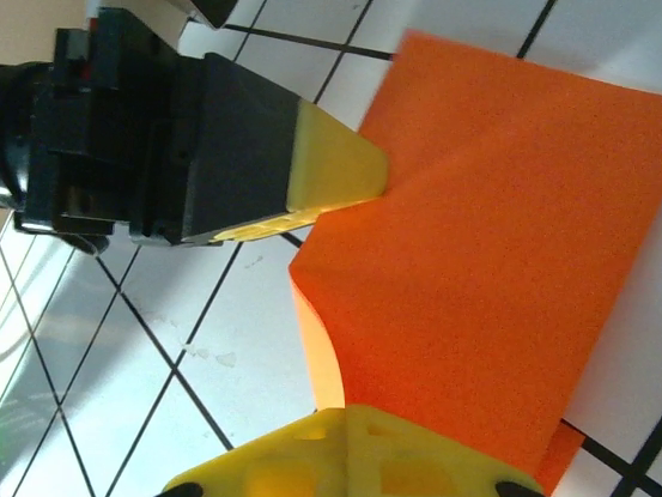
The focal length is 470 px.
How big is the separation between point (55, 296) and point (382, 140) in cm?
34.2

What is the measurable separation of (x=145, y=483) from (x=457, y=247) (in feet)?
0.71

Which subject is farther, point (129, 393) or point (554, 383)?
point (129, 393)

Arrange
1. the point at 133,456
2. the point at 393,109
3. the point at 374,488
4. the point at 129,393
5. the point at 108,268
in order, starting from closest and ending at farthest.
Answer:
the point at 374,488
the point at 393,109
the point at 133,456
the point at 129,393
the point at 108,268

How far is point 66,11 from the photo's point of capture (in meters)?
0.57

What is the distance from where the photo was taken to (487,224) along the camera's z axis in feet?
0.54

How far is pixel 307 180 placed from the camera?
14.6 cm

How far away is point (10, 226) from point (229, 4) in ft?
1.58

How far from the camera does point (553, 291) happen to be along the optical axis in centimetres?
14.8

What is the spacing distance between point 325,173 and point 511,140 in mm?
71

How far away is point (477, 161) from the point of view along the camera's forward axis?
0.17m

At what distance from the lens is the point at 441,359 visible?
0.507 feet

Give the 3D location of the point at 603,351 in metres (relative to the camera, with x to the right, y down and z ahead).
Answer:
(0.081, 0.031, 0.138)

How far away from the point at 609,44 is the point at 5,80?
8.13 inches

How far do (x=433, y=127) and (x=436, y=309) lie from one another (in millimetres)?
72

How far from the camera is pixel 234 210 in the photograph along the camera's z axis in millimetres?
147

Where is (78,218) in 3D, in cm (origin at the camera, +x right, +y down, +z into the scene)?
(-7.6, -0.9, 14.2)

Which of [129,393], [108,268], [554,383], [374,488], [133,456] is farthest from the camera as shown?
[108,268]

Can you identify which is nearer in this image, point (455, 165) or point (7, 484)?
point (455, 165)

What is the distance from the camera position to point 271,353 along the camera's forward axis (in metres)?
0.22

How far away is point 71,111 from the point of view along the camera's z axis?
0.13m

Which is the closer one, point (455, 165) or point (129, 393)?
point (455, 165)

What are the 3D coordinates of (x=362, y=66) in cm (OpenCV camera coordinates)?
(1.6, -9.2, 24.0)
